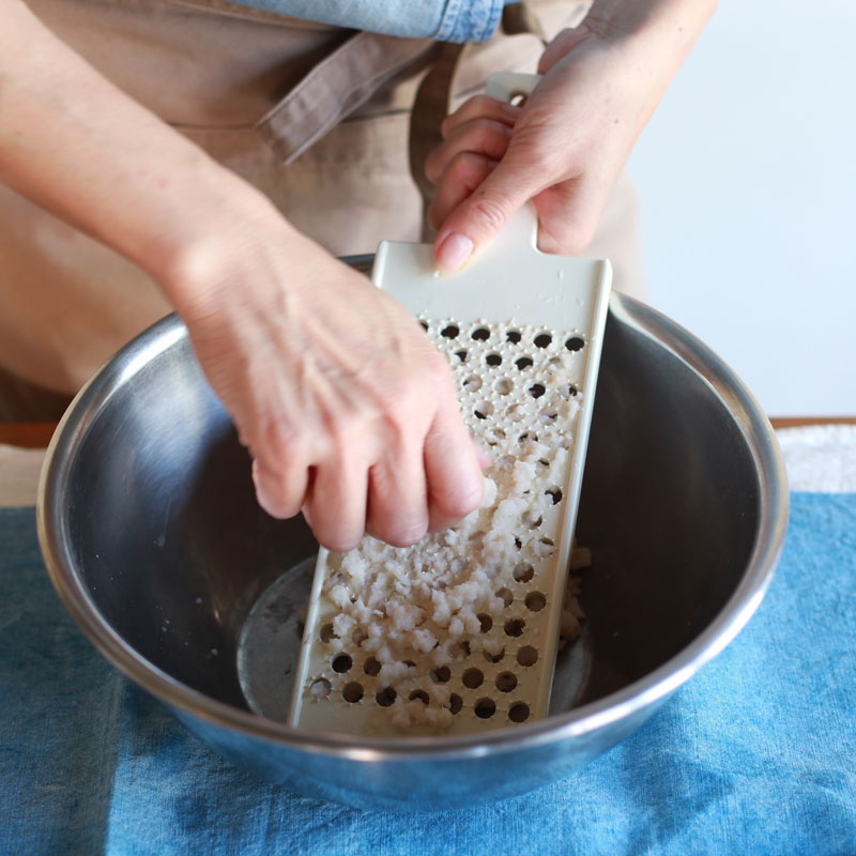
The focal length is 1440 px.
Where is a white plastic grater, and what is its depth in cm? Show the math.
Pixel: (498, 550)
Opposite edges: (407, 732), (535, 79)
Size in pixels = √((535 − 407)² + (732 − 79)²) = 665 px
Physical size ≈ 25.1 cm
Depth = focal length × physical size ÷ size in pixels = 1440 × 25.1 ÷ 665 = 54.4 cm
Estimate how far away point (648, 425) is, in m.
0.597
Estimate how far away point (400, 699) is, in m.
0.519
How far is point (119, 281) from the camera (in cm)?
71.7
